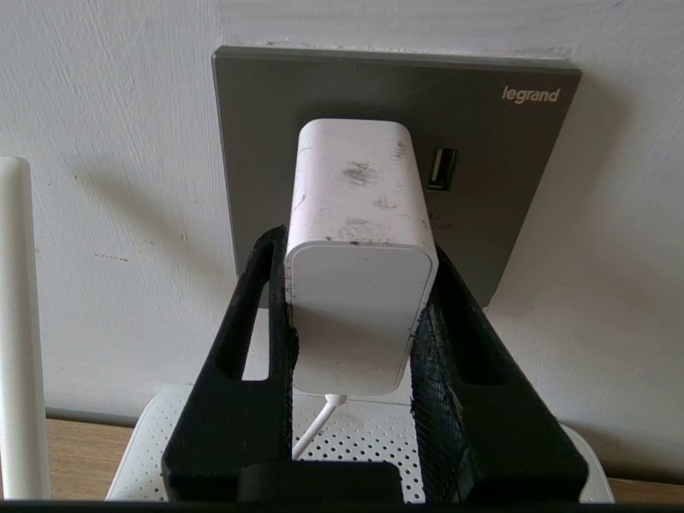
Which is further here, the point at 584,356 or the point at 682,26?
the point at 584,356

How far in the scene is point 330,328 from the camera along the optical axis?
0.354 ft

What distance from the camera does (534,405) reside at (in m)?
0.077

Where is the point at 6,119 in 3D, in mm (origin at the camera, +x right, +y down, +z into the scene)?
(-112, -46, 146)

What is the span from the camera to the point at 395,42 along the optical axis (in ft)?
0.423

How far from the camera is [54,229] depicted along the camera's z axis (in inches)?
6.84

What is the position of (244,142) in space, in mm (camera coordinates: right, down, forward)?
(-29, -34, 134)

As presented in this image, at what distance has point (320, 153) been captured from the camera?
0.374 ft

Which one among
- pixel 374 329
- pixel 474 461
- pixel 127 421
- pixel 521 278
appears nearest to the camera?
pixel 474 461

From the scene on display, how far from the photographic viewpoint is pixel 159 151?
0.504 feet

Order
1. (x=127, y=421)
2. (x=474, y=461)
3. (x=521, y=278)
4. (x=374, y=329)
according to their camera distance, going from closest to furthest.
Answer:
(x=474, y=461), (x=374, y=329), (x=521, y=278), (x=127, y=421)

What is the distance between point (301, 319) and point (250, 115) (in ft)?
0.203

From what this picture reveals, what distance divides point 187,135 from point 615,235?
0.515ft

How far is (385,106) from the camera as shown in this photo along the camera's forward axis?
0.128m

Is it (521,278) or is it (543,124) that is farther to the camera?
(521,278)

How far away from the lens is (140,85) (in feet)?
0.456

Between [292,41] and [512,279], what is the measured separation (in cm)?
12.3

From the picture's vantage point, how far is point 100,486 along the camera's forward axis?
239 mm

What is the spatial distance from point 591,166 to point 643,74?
29 mm

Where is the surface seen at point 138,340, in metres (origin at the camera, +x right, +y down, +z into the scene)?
(-0.099, 0.041, 0.217)

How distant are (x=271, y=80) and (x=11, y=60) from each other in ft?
0.275

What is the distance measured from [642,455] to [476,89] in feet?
0.805

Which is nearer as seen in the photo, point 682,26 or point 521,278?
point 682,26
